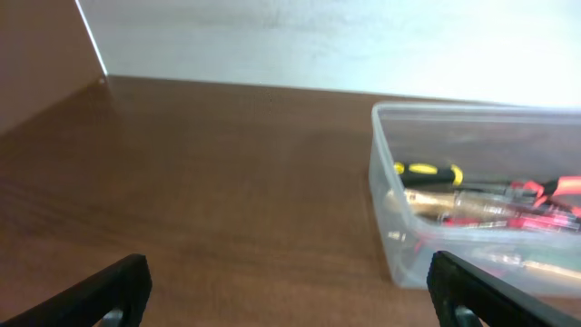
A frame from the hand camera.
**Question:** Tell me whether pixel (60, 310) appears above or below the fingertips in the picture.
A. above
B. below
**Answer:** B

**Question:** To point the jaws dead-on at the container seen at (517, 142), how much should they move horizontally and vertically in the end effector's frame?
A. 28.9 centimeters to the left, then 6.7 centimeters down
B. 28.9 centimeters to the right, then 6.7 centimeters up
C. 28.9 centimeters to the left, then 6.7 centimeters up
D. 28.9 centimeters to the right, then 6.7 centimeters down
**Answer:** D

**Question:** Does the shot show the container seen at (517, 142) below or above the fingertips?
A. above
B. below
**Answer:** A

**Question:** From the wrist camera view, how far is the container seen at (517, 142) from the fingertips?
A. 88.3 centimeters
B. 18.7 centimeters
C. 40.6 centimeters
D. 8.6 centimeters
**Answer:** C

